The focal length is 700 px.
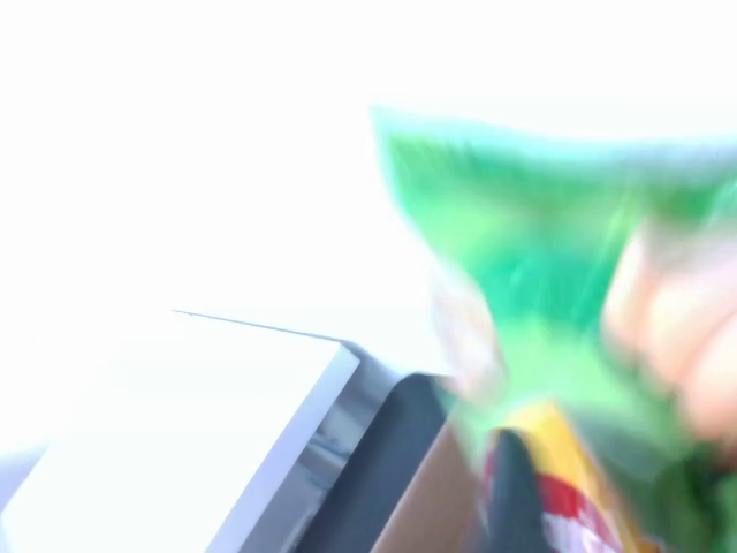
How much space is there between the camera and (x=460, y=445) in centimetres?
44.5

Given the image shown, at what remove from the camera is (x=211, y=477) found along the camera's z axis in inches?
28.70

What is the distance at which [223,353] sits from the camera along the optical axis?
0.867 m

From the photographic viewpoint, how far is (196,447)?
0.784m

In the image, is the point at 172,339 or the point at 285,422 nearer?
the point at 285,422

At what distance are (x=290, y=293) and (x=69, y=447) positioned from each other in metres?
0.549

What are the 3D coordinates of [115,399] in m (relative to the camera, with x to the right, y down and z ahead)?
(-0.354, 0.152, 0.993)

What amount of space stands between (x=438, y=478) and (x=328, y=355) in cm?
30.9

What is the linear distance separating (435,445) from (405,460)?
194 mm

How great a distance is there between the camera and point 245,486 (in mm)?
684

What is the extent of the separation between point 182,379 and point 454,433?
21.20 inches

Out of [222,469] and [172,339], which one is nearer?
[222,469]

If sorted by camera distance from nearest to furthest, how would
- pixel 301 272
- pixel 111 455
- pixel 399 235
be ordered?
pixel 399 235, pixel 301 272, pixel 111 455

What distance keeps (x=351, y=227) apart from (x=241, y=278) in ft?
0.705

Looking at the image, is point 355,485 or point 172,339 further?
point 172,339

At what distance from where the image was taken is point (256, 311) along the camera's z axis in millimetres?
708

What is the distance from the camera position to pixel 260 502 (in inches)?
27.57

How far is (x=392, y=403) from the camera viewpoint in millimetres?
688

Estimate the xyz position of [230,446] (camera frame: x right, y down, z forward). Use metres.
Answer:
(-0.144, 0.164, 0.743)

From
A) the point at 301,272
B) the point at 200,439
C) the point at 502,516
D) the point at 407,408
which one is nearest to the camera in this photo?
the point at 502,516

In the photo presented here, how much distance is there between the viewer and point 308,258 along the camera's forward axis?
21.72 inches

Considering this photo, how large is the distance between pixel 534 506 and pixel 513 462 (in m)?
0.012

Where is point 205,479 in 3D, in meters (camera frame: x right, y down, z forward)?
(-0.168, 0.197, 0.733)
